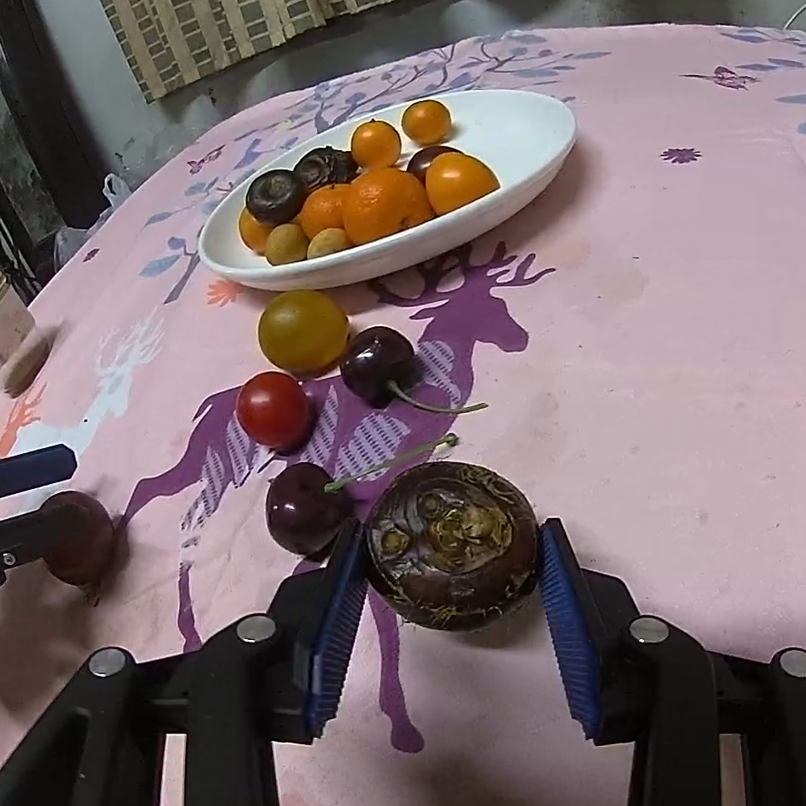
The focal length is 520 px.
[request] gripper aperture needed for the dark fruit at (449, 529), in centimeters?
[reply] 3.8cm
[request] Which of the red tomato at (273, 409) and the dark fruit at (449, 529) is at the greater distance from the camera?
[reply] the red tomato
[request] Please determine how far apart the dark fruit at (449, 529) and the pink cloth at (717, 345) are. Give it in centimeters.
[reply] 12.7cm
